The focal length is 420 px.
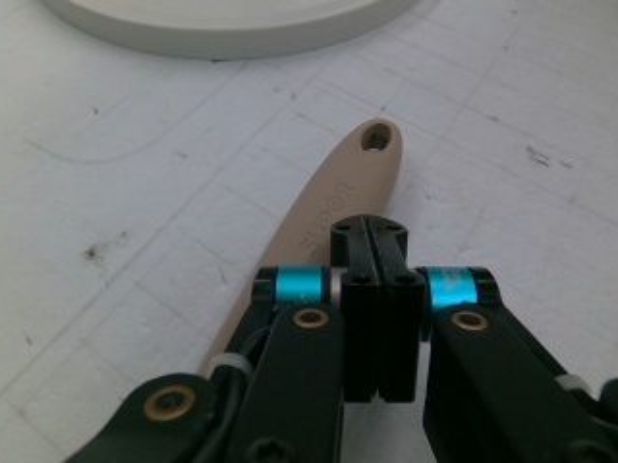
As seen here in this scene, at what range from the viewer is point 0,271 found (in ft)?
0.396

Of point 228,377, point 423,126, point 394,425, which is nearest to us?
point 228,377

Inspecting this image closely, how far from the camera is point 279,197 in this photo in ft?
0.438

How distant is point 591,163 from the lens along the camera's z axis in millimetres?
141

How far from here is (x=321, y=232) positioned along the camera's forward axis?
3.81 inches

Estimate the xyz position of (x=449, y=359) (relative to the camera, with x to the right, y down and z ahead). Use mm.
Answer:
(21, 19, 62)

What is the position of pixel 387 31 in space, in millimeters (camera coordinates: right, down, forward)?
(33, -84, 174)

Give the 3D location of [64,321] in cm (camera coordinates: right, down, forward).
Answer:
(-6.5, 2.4, 11.4)

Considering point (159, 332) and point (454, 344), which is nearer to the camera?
point (454, 344)

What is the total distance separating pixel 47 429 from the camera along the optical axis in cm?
10.1

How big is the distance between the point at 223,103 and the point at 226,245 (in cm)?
5.9

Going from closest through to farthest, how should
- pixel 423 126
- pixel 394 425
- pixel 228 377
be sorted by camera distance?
1. pixel 228 377
2. pixel 394 425
3. pixel 423 126

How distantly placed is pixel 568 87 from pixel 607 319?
0.309ft

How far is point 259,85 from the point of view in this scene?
158 mm

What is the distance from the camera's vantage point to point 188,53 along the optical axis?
0.163 meters

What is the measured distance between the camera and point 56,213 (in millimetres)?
130

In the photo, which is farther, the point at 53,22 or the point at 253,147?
the point at 53,22

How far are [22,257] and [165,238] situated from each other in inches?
1.59

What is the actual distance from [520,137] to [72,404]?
15.9cm

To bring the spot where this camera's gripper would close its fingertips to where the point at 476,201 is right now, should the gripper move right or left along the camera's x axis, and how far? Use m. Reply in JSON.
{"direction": "right", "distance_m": 0.040}

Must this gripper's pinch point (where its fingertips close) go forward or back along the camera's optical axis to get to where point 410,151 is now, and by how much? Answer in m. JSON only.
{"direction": "forward", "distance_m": 0.030}

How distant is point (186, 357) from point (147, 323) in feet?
0.048

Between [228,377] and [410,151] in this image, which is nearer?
[228,377]

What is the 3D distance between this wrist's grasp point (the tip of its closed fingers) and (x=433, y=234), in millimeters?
29

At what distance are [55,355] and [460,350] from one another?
0.331 feet

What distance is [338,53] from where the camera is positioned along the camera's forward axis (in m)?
0.168

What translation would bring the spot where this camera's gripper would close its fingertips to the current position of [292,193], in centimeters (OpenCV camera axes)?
(-1.9, -1.9, 2.1)
